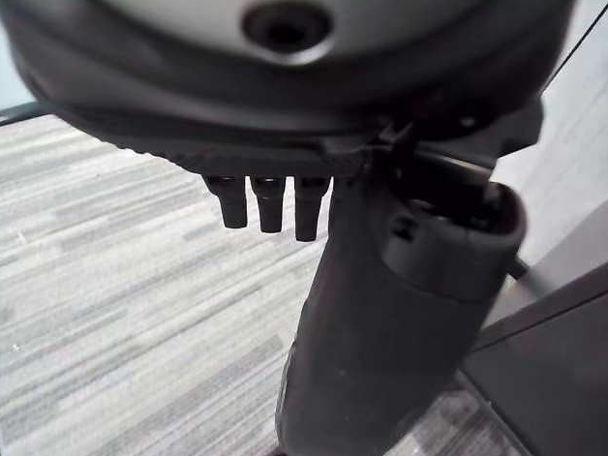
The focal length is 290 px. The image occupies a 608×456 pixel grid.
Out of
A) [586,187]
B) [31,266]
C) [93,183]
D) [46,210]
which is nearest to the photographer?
[586,187]

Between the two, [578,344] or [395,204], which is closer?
[395,204]

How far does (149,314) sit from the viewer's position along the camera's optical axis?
60.2cm

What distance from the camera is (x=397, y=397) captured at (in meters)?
0.073

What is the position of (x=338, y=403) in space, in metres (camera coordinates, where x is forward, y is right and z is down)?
(0.080, 0.010, 0.049)

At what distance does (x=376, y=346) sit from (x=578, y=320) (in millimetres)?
234

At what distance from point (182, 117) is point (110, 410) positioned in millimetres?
636

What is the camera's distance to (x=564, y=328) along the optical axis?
218mm

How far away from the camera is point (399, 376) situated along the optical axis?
0.069m

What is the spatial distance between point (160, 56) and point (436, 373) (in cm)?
8.2

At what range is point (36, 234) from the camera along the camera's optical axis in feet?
2.254

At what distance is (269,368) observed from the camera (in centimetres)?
56.2

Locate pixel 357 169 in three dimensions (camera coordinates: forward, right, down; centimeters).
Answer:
(6.4, 1.2, -1.3)

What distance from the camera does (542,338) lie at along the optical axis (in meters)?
0.238

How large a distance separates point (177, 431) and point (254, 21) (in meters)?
0.617

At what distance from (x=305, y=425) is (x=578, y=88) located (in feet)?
2.441

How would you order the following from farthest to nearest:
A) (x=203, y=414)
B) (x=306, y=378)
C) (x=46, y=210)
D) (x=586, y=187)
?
(x=46, y=210), (x=586, y=187), (x=203, y=414), (x=306, y=378)

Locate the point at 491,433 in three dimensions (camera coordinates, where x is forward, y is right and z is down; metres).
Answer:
(0.541, 0.359, 0.394)

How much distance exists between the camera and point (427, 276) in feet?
0.182

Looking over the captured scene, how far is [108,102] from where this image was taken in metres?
0.047

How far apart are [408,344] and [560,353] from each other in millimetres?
259

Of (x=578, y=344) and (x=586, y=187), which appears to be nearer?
(x=578, y=344)

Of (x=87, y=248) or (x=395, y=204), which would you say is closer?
(x=395, y=204)
